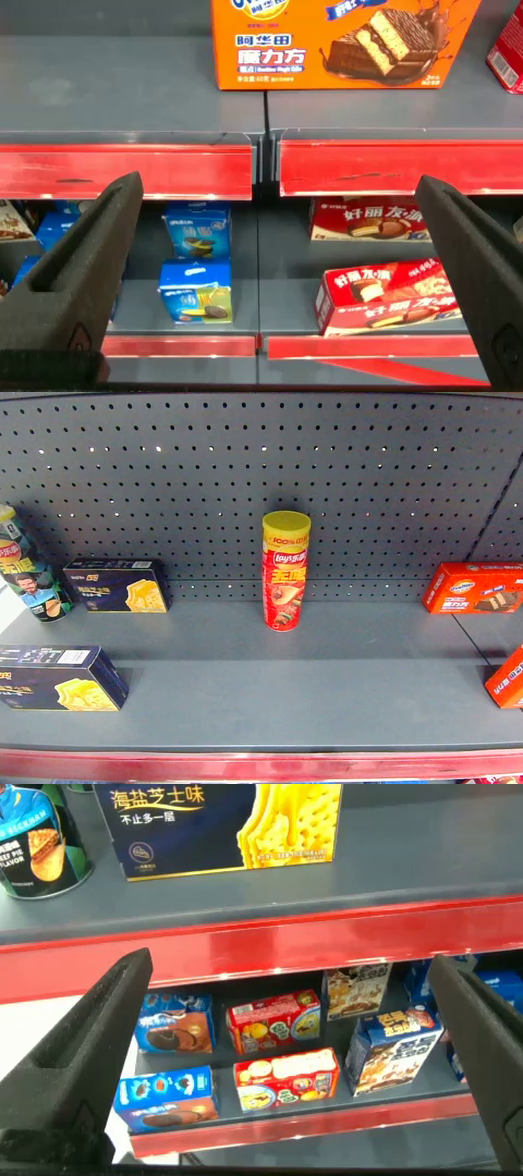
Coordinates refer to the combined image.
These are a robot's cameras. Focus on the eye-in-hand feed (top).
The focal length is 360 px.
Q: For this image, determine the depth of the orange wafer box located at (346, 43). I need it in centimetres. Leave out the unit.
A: 25.5
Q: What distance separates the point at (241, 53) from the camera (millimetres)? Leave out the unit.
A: 257
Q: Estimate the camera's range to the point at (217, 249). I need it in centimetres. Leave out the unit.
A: 63.2
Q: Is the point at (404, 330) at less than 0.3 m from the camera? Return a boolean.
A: False
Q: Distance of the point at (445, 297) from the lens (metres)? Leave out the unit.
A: 0.515
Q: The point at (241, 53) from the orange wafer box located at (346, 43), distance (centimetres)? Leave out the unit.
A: 7.6
